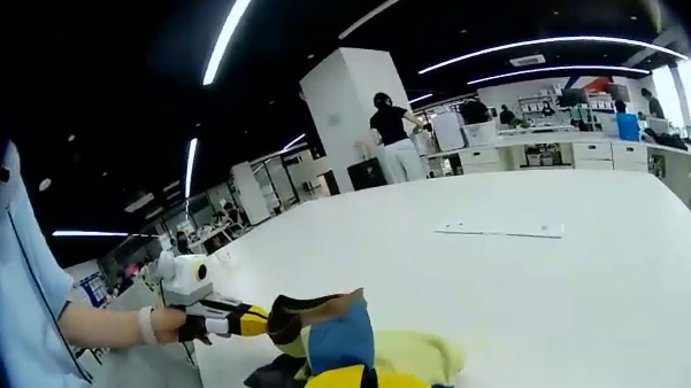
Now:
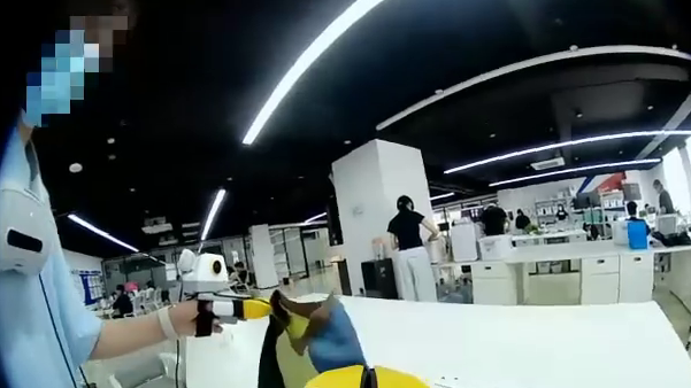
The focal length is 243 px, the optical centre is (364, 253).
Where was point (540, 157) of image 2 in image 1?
[519, 53]
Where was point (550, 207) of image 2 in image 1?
[535, 104]
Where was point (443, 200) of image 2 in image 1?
[421, 102]
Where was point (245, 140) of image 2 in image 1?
[205, 81]
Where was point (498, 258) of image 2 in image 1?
[486, 143]
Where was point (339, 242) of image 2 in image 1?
[322, 155]
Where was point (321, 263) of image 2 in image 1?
[308, 185]
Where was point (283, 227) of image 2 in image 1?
[264, 160]
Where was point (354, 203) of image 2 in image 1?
[330, 113]
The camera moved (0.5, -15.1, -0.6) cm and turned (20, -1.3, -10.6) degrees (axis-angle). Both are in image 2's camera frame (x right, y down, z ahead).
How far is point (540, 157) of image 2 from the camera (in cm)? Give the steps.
Match in image 1: (519, 53)
Lens distortion: too large to triangulate
Estimated depth: about 425.2 cm
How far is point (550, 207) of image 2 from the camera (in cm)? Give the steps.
Match in image 1: (535, 104)
Lens distortion: too large to triangulate
Estimated depth: about 459.5 cm
